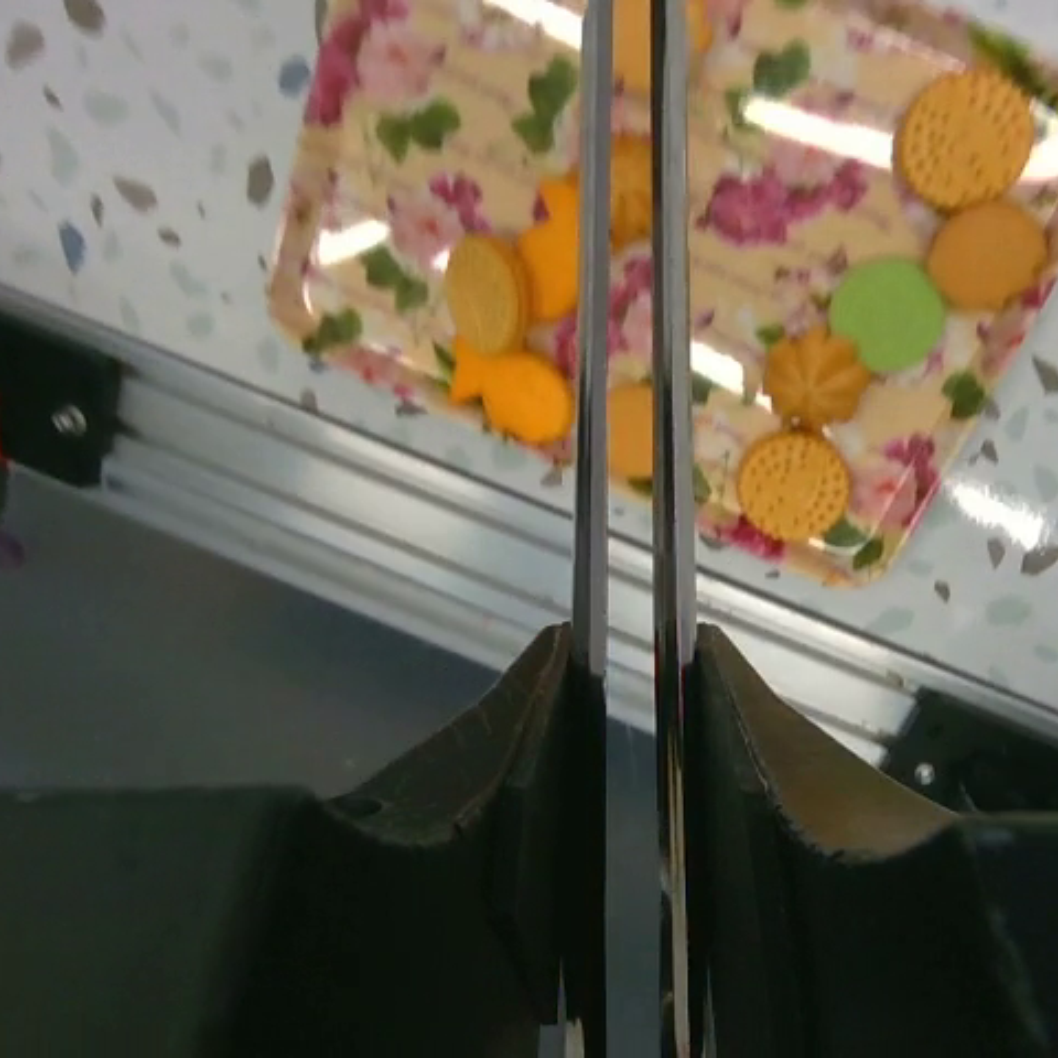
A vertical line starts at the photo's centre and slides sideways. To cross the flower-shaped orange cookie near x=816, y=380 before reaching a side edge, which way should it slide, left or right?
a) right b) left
a
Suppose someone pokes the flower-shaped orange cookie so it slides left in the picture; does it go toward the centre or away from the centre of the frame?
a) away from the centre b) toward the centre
b
